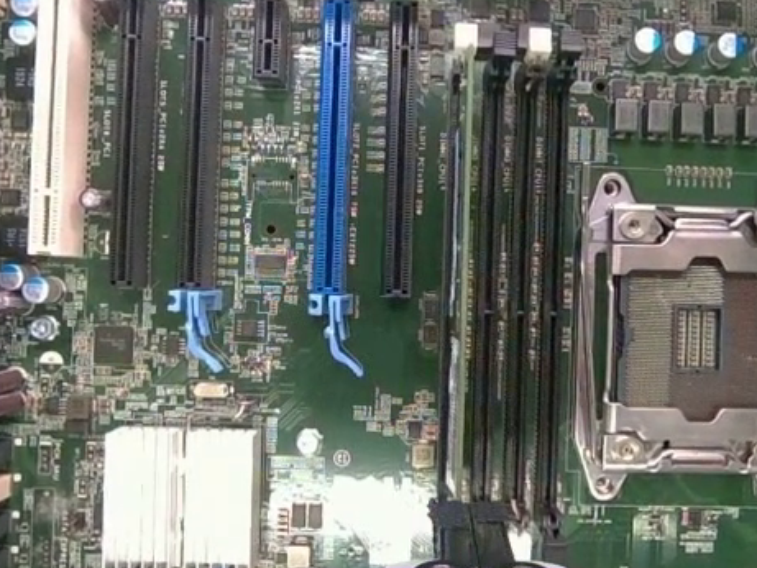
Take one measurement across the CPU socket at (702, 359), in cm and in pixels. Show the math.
True span ≈ 8.3 cm
Edge pixels: (701, 471), (704, 207)
Apparent span = √((704 - 701)² + (471 - 207)²) = 264 px
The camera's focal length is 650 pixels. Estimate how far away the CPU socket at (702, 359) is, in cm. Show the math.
Depth = focal length × true span / apparent span = 650 × 8.3 / 264 = 20.4 cm
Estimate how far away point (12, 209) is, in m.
0.199
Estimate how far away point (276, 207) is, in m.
0.203
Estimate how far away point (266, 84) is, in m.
0.200
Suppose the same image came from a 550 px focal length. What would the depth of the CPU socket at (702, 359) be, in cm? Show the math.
Depth = focal length × true span / apparent span = 550 × 8.3 / 264 = 17.3 cm
